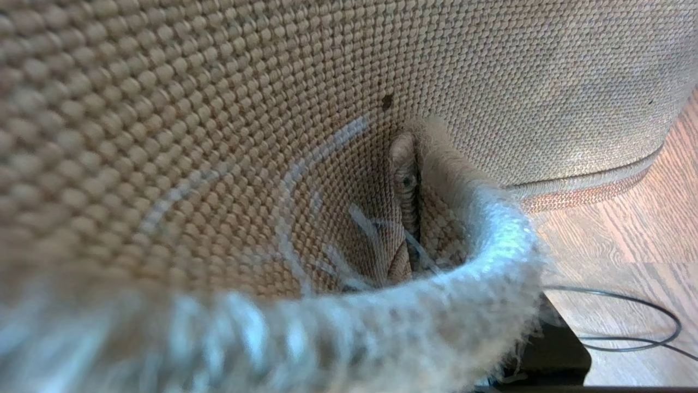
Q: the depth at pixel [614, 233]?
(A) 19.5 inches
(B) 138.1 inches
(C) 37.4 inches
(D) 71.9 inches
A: (A)
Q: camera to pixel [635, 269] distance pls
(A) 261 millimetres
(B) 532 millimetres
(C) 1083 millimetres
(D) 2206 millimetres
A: (B)
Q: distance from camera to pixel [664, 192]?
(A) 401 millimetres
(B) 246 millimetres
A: (A)
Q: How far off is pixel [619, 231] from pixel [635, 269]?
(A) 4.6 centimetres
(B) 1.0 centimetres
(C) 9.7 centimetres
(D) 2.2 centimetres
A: (C)
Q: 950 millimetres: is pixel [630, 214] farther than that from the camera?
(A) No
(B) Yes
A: (A)
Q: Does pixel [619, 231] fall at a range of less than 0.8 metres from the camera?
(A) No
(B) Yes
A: (B)
